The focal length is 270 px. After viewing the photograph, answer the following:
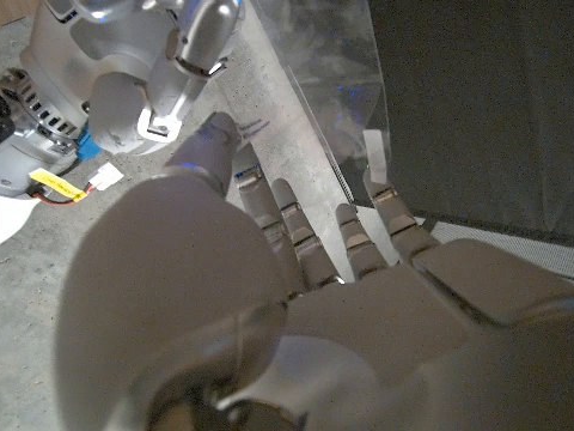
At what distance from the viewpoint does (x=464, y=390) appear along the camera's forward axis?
43 millimetres

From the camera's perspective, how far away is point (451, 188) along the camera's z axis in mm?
694

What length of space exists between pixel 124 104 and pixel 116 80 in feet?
0.051

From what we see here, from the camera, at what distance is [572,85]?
41.1cm

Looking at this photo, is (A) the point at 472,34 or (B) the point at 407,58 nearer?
(A) the point at 472,34

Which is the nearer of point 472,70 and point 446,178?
point 472,70

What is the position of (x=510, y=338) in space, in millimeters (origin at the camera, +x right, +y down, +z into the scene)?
(39, 20, 46)

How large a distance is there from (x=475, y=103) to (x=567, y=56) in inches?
5.52

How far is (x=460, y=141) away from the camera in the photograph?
598 millimetres

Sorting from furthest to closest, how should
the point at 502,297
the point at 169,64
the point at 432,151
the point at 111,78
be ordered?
the point at 432,151
the point at 111,78
the point at 169,64
the point at 502,297

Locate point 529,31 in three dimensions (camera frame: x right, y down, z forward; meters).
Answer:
(0.378, -0.263, 0.413)

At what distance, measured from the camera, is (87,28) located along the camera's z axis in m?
0.167

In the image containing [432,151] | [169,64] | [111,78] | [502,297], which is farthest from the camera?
[432,151]

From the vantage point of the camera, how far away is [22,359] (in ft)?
2.303

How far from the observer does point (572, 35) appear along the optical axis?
0.382 metres

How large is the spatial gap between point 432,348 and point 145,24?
0.207 meters

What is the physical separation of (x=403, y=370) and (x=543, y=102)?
2.015 feet

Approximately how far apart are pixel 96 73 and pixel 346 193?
3.337 ft

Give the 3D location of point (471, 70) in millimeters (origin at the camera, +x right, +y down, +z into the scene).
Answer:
(349, -251, 500)

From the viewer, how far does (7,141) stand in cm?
16.7

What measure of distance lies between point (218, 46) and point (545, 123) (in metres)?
0.606

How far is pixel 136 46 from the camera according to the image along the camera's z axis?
16.8 cm

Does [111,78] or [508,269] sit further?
[111,78]
